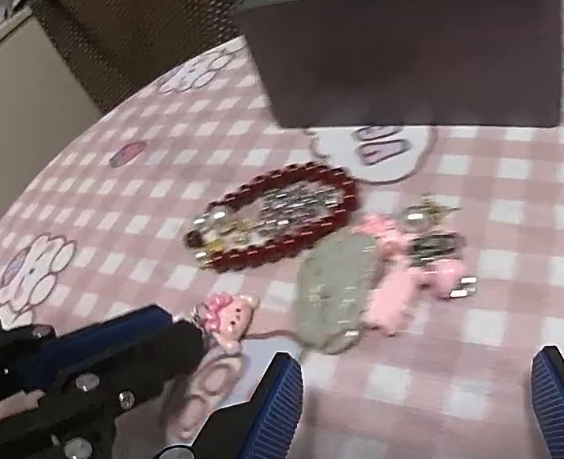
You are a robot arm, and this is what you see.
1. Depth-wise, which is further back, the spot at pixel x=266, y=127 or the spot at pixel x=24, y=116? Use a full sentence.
Measured from the camera, the farther of the spot at pixel x=266, y=127 and the spot at pixel x=24, y=116 is the spot at pixel x=24, y=116.
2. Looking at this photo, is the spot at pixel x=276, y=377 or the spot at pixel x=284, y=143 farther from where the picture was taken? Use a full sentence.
Of the spot at pixel x=276, y=377 and the spot at pixel x=284, y=143, the one with the larger depth is the spot at pixel x=284, y=143.
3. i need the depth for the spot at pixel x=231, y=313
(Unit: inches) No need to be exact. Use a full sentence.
The estimated depth of the spot at pixel x=231, y=313 from the camera is 7 inches.
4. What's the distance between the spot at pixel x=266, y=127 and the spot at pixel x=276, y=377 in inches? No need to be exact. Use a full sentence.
distance from the spot at pixel x=266, y=127 to the spot at pixel x=276, y=377 is roughly 7 inches
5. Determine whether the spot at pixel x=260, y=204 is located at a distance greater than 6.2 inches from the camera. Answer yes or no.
Yes.
